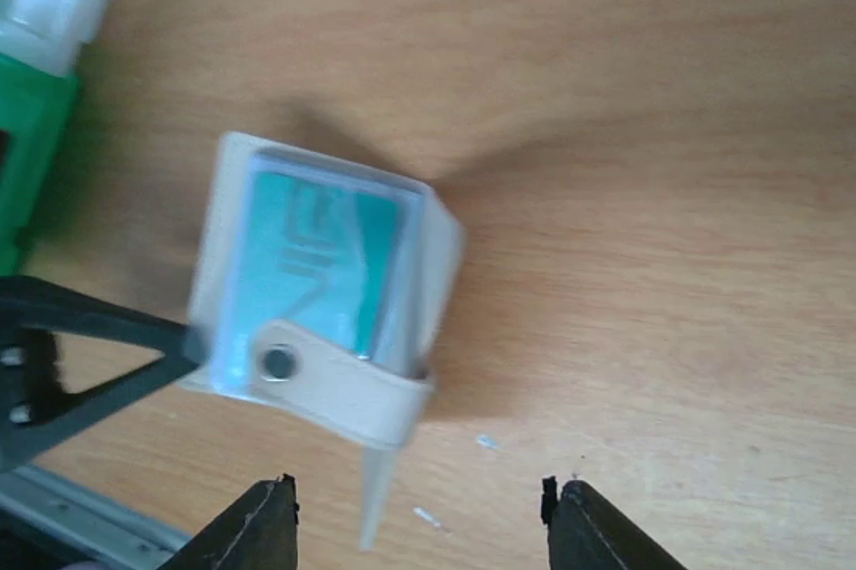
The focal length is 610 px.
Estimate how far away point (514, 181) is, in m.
0.21
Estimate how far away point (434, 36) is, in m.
0.22
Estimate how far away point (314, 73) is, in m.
0.25
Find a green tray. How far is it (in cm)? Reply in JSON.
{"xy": [6, 95], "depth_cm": 28.3}
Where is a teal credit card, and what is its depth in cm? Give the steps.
Position in the image: (317, 247)
Opposite edges: (231, 272), (383, 304)
Size in pixels = sqrt((383 - 231)^2 + (304 - 272)^2) = 155 px
Real size: about 5.8 cm
Distance from the camera = focal length * real size / size in pixels = 610 * 5.8 / 155 = 22.8 cm
